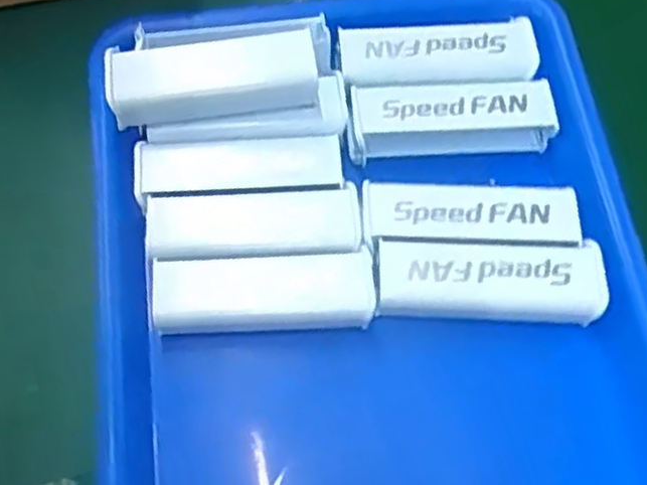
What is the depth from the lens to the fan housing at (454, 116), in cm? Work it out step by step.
Edges: (349, 126), (557, 118)
Real size across the view ≈ 10.7 cm
Apparent size = √((557 − 349)² + (126 − 118)²) = 208 px
Focal length ≈ 740 px
Distance from the camera = focal length × real size ÷ apparent size = 740 × 10.7 ÷ 208 = 38.1 cm
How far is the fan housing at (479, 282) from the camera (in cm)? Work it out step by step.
Edges: (379, 284), (607, 282)
Real size across the view ≈ 10.6 cm
Apparent size = √((607 − 379)² + (284 − 282)²) = 228 px
Distance from the camera = focal length × real size ÷ apparent size = 740 × 10.6 ÷ 228 = 34.4 cm
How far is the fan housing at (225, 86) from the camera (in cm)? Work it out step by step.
Edges: (105, 92), (317, 66)
Real size across the view ≈ 10.5 cm
Apparent size = √((317 − 105)² + (92 − 66)²) = 214 px
Distance from the camera = focal length × real size ÷ apparent size = 740 × 10.5 ÷ 214 = 36.3 cm
